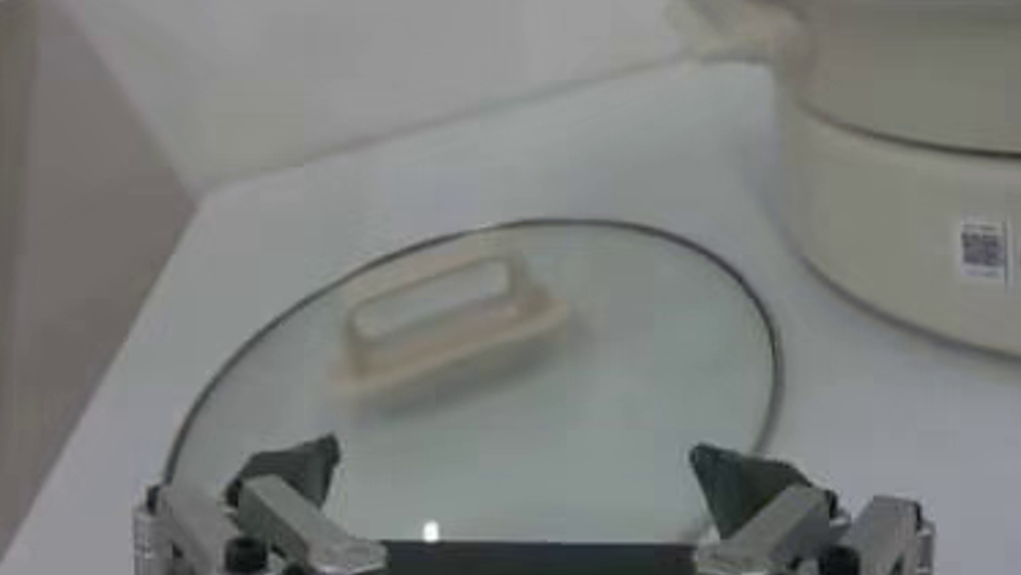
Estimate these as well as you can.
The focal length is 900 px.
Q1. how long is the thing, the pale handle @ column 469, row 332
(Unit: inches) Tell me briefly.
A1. A ruler laid along the pale handle @ column 469, row 332 would read about 3.5 inches.

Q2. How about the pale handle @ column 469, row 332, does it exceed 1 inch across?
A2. yes

